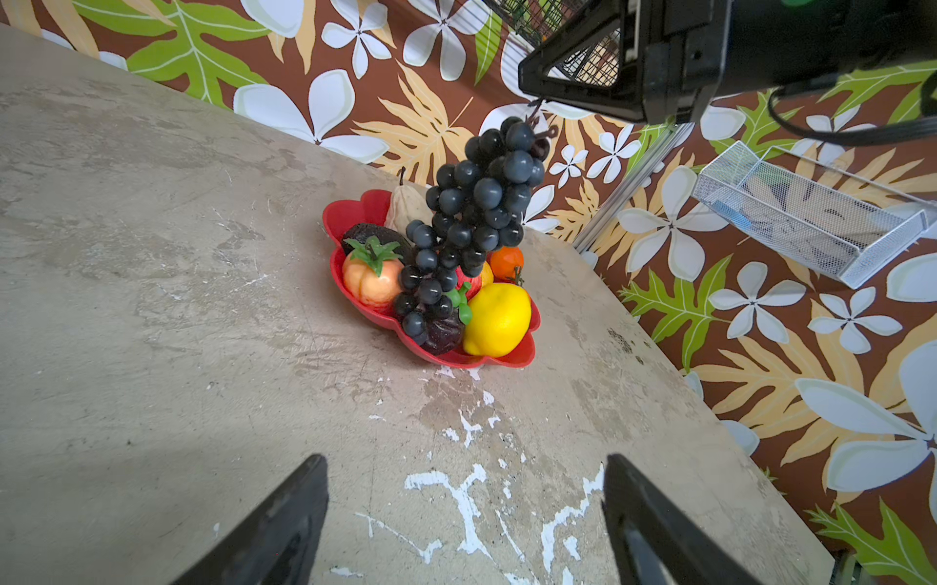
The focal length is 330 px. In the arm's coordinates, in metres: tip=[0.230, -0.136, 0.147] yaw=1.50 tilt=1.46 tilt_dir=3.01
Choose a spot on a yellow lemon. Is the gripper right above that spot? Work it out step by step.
Yellow lemon: pixel (499, 323)
Spot straight below the gripper: below the picture
Gap right in the picture ≈ 0.082 m
Gap up in the picture ≈ 0.192 m
Picture right, in the arm's axes = (cos(yaw), sin(yaw)) = (cos(1.50), sin(1.50)) = (0.071, 0.997)
Picture up, in the arm's axes = (-sin(yaw), cos(yaw)) = (-0.997, 0.071)
Move = gap right × picture right + gap up × picture up = 0.082 × (0.071, 0.997) + 0.192 × (-0.997, 0.071) = (-0.186, 0.095) m
Goal = tip + move = (0.230, -0.136) + (-0.186, 0.095) = (0.044, -0.041) m
Length of the move = √((-0.186)² + 0.095²) = 0.209 m
Lined up (within 0.02 m)? 0.209 ≥ 0.02, so no
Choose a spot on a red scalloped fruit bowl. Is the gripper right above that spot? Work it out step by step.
Red scalloped fruit bowl: pixel (346, 212)
Spot straight below the gripper: below the picture
Gap right in the picture ≈ -0.087 m
Gap up in the picture ≈ 0.271 m
Picture right, in the arm's axes = (cos(yaw), sin(yaw)) = (cos(1.50), sin(1.50)) = (0.071, 0.997)
Picture up, in the arm's axes = (-sin(yaw), cos(yaw)) = (-0.997, 0.071)
Move = gap right × picture right + gap up × picture up = -0.087 × (0.071, 0.997) + 0.271 × (-0.997, 0.071) = (-0.276, -0.067) m
Goal = tip + move = (0.230, -0.136) + (-0.276, -0.067) = (-0.046, -0.203) m
Length of the move = √((-0.276)² + (-0.067)²) = 0.284 m
Lined up (within 0.02 m)? 0.284 ≥ 0.02, so no
